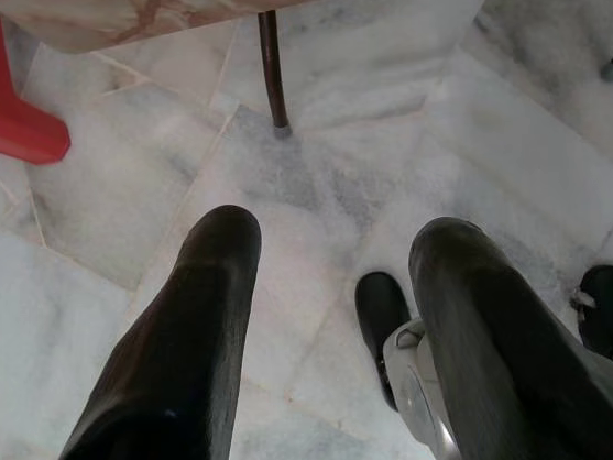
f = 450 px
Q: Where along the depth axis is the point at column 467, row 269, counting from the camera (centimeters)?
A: around 8.1 cm
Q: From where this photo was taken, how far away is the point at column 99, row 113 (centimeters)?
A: around 69.8 cm
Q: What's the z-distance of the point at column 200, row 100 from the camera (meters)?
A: around 0.680 m
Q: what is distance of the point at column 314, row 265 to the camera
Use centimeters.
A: around 65.3 cm
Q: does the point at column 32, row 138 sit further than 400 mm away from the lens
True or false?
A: true
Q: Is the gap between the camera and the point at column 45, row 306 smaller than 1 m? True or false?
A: true
